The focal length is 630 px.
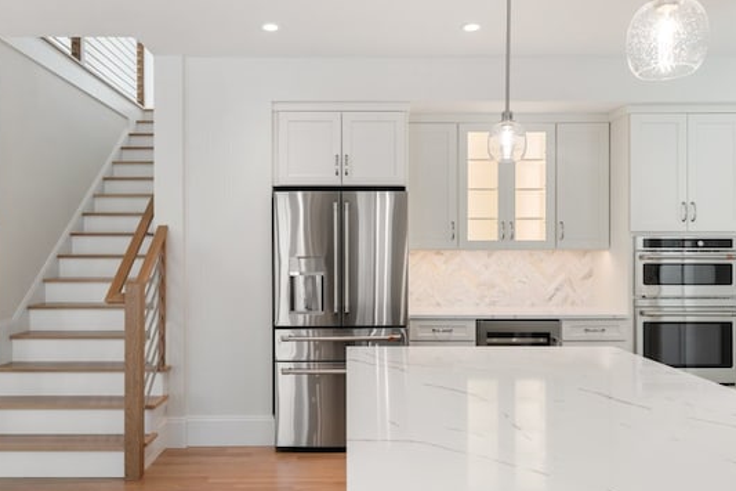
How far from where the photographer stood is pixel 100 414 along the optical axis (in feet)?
12.5

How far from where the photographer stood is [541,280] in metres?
5.17

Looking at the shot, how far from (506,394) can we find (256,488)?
2210mm

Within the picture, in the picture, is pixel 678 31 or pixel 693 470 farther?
pixel 678 31

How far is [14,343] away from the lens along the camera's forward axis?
170 inches

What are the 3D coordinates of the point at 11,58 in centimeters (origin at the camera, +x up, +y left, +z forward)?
(133, 255, 445)

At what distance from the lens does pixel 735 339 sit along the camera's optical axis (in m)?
4.58

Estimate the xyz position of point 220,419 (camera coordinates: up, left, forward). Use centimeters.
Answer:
(-122, 104, 437)

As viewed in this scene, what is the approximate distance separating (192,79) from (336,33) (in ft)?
3.68

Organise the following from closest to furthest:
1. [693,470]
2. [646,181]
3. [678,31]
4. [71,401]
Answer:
[693,470]
[678,31]
[71,401]
[646,181]

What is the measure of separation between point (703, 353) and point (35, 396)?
15.1ft

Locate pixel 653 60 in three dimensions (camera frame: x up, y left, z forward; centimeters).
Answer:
(44, -69, 156)

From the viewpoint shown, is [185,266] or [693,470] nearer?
[693,470]

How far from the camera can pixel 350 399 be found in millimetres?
1829

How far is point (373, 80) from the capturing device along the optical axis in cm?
449

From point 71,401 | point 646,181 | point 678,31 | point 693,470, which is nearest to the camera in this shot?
point 693,470

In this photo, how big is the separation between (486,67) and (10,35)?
316cm

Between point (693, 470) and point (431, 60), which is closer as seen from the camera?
point (693, 470)

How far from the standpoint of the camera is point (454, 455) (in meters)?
1.25

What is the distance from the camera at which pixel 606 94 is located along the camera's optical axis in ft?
15.1

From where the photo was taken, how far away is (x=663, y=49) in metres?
1.55

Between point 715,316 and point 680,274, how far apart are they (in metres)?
0.39

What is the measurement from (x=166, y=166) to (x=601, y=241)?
3.27m
